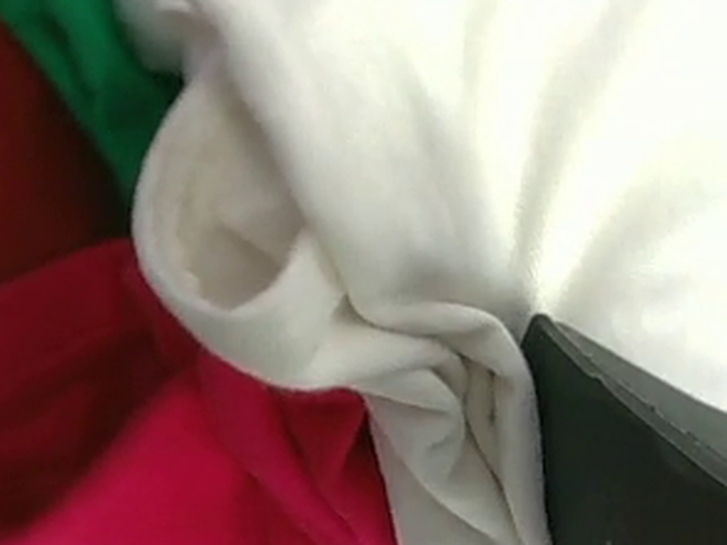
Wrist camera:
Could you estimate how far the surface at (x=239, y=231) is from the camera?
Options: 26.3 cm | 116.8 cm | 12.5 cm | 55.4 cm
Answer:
12.5 cm
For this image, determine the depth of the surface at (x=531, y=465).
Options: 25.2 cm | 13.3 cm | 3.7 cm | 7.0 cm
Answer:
13.3 cm
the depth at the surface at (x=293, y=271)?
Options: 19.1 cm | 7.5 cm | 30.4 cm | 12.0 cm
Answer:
12.0 cm
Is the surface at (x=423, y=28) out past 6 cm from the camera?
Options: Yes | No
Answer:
Yes
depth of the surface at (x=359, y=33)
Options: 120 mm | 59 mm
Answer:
120 mm
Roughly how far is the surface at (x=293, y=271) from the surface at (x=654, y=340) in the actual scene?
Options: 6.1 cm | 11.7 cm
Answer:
6.1 cm
